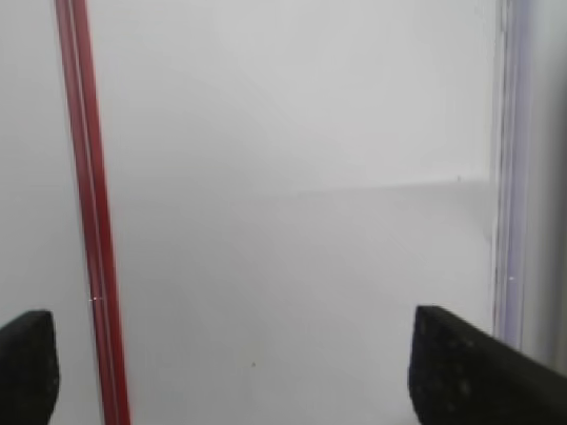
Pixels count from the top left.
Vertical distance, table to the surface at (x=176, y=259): 0.000 metres
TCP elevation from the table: 0.088 metres
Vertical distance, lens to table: 0.200 metres
